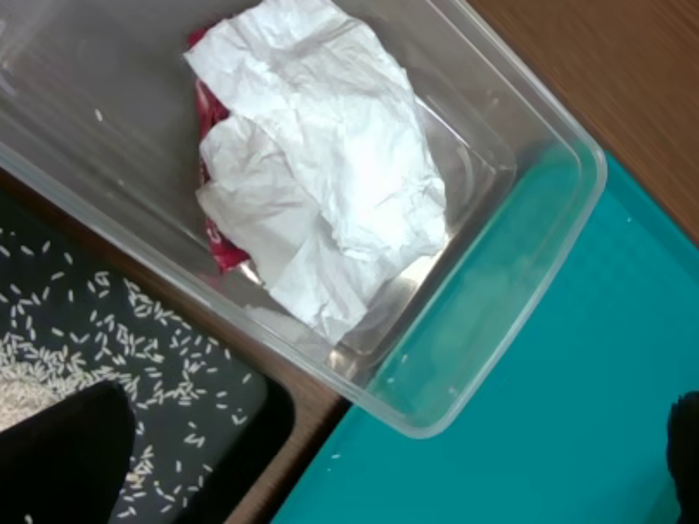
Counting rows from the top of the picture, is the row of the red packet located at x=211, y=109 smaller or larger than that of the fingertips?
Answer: smaller
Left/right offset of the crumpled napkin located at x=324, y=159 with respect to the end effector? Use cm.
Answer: 4 centimeters to the left
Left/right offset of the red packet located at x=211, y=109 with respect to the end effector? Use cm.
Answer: 10 centimeters to the left
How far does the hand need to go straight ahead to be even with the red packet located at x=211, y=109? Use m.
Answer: 0.21 meters
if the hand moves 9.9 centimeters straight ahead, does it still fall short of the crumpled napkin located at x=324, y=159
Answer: yes
